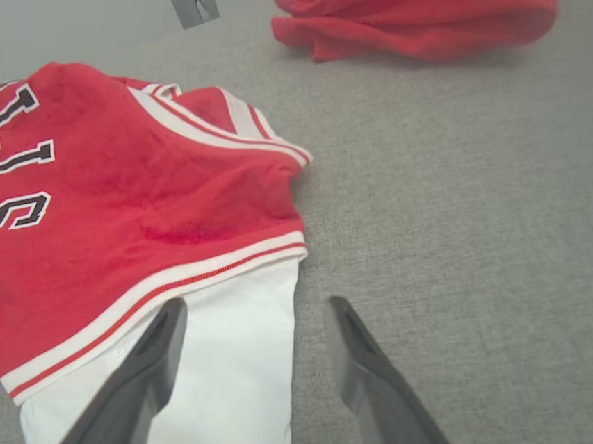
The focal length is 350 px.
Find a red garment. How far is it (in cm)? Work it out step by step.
Location: (427, 28)
Endpoints: (272, 29), (548, 29)
Apparent size = 548 − 272 = 276 px
True size ≈ 15.2 cm
Distance = focal length × true size / apparent size = 350 × 15.2 / 276 = 19.3 cm
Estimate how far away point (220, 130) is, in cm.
17.7
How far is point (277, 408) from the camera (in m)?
0.132
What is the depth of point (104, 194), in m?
0.186
